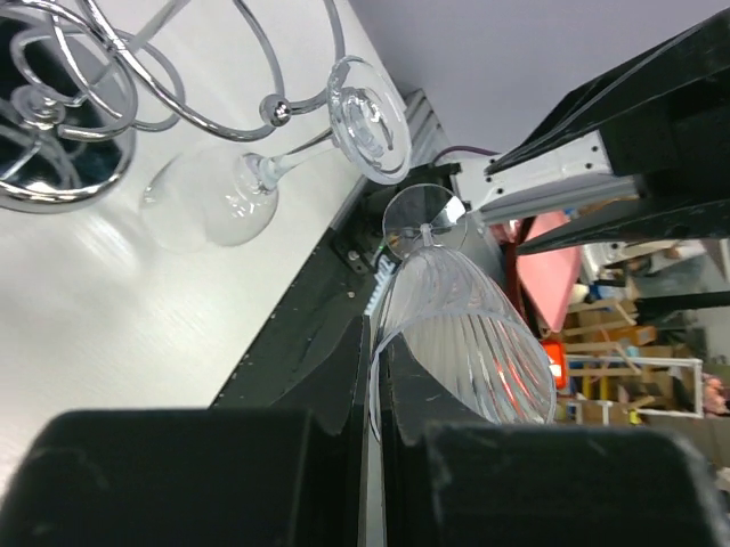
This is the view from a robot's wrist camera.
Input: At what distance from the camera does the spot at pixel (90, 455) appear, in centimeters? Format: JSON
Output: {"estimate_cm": 3.2}
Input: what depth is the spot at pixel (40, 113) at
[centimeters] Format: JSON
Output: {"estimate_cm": 32.0}
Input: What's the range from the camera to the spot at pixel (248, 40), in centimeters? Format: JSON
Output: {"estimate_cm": 51.1}
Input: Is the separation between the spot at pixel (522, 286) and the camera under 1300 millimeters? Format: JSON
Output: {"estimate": true}
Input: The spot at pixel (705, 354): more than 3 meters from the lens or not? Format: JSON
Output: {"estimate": true}
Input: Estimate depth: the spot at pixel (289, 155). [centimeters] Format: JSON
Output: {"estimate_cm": 26.8}
